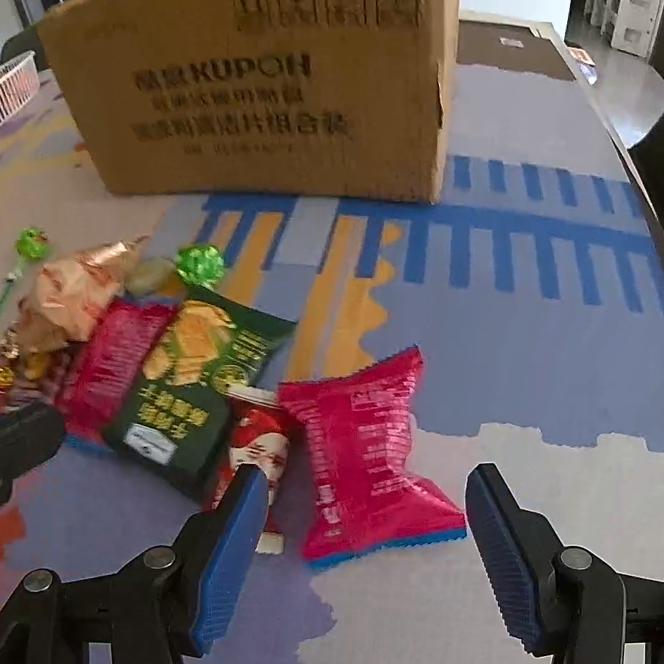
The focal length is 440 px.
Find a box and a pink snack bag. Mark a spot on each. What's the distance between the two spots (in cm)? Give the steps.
Box: at (295, 61), depth ≈ 16.9 cm
Pink snack bag: at (374, 505), depth ≈ 13.5 cm
Offset in the image plane ≈ 18.8 cm
Depth offset = 16.9 − 13.5 = 3.4 cm
Total distance = √(offset in the image plane² + depth offset²) = √(18.8² + 3.4²) = 19.1 cm
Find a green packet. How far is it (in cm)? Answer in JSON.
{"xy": [172, 422], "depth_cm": 16.1}
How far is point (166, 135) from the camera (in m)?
0.216
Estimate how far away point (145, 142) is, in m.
0.222
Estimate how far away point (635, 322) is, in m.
0.195
